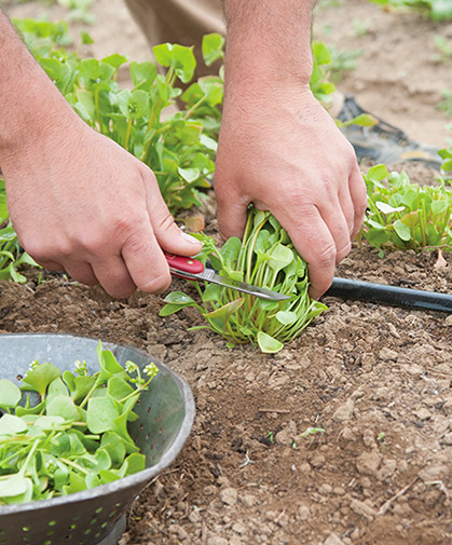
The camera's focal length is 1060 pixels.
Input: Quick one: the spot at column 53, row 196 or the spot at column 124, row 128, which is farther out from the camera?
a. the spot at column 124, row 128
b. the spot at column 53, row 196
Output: a
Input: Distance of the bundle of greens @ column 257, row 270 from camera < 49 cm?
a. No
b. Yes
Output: a
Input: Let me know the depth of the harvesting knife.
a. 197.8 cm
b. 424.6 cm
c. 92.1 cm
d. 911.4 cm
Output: c
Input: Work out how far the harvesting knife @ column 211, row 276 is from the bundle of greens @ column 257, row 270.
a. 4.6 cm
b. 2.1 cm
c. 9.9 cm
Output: a
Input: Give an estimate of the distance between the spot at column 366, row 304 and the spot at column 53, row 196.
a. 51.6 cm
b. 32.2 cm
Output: b
